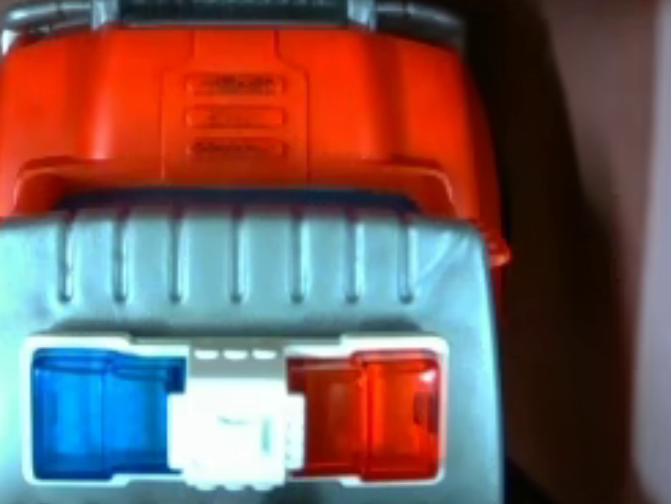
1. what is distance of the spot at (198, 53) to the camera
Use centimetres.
roughly 8.1 centimetres
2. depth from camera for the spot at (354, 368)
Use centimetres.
roughly 7.2 centimetres
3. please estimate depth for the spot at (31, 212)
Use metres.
roughly 0.076 metres
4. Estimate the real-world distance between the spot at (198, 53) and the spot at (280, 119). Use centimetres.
roughly 1.0 centimetres
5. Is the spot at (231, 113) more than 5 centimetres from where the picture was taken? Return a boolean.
true
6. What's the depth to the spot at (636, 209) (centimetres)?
roughly 16.9 centimetres
